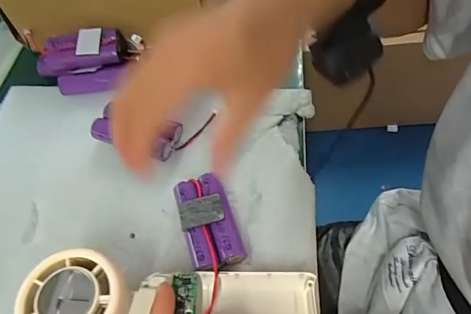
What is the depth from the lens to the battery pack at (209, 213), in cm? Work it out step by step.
Edges: (194, 178), (223, 268)
Real size across the line of sight ≈ 6.5 cm
Size in pixels = √((223 − 194)² + (268 − 178)²) = 95 px
Focal length ≈ 390 px
Depth = focal length × real size ÷ size in pixels = 390 × 6.5 ÷ 95 = 26.7 cm
